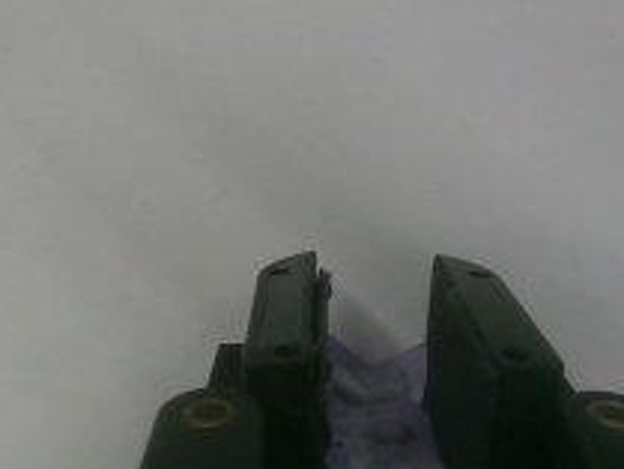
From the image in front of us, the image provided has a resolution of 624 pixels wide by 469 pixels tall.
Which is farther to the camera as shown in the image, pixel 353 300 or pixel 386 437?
pixel 353 300

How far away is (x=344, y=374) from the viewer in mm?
94

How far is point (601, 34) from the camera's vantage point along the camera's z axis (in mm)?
159

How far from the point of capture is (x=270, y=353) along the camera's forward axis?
0.074 meters

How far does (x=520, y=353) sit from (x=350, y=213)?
0.060m

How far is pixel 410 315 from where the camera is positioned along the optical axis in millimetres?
116

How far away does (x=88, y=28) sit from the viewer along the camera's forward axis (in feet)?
0.485

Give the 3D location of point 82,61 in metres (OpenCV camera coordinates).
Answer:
(-0.050, -0.038, 0.143)

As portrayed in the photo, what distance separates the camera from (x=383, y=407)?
0.091 m

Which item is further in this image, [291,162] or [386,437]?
[291,162]

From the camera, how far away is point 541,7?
0.530 ft

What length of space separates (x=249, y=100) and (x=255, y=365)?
0.081 meters

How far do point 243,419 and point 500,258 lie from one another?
75 mm

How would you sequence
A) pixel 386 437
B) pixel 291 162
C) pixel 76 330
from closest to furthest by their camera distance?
1. pixel 386 437
2. pixel 76 330
3. pixel 291 162

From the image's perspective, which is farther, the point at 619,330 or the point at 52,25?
the point at 52,25

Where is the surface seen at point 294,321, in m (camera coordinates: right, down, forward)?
(-0.002, 0.011, 0.080)

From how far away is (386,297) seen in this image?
121 mm

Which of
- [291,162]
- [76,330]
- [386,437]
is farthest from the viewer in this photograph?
[291,162]

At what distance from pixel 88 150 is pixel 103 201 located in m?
0.013

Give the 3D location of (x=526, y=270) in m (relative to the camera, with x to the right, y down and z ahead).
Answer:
(0.042, 0.007, 0.126)

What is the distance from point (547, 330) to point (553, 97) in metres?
0.057

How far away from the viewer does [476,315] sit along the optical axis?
0.268 feet

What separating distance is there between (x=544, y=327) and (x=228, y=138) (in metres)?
0.073
